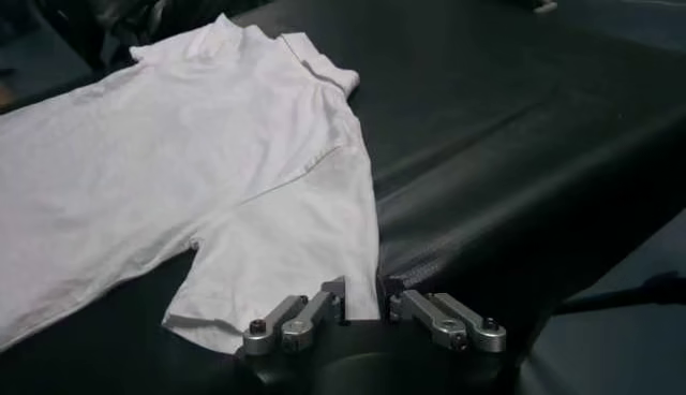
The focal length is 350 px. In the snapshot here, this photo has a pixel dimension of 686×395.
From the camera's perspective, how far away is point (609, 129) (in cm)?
27.6

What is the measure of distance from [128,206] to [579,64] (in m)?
0.438

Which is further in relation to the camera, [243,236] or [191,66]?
[191,66]

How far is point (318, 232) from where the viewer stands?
0.865 feet

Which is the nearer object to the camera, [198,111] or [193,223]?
[193,223]

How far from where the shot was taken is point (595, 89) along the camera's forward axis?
304 millimetres

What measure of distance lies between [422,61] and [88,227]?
361mm

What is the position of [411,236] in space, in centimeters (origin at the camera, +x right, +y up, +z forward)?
(4.7, -2.3, 25.0)

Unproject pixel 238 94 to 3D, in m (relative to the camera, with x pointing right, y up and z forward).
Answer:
(-0.120, 0.122, 0.396)

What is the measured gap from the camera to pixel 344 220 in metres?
0.264

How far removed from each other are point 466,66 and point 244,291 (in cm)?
29.8

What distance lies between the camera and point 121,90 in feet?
1.487

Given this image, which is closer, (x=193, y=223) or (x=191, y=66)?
(x=193, y=223)

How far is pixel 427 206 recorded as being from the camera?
0.859 ft

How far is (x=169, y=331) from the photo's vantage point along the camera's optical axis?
0.803ft

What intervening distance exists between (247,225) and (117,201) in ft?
0.474

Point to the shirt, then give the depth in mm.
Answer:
[194,161], 344 mm

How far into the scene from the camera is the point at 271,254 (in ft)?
0.854
